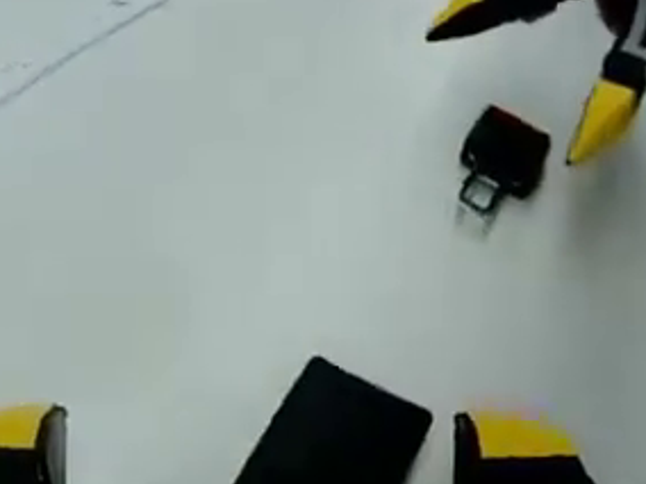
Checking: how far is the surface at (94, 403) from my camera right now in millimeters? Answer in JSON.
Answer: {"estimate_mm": 174}
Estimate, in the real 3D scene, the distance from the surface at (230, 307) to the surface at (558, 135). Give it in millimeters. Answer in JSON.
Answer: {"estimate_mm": 268}
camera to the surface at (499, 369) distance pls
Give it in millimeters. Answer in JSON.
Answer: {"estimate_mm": 208}
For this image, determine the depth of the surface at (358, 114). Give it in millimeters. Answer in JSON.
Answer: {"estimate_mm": 307}
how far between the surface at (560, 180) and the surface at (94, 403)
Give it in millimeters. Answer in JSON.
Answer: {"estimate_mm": 297}
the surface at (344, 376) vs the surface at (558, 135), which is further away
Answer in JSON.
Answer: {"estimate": "surface at (558, 135)"}
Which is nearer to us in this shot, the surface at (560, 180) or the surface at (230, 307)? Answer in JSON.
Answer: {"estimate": "surface at (230, 307)"}
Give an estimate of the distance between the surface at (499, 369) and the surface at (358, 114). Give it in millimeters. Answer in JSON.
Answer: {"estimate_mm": 183}
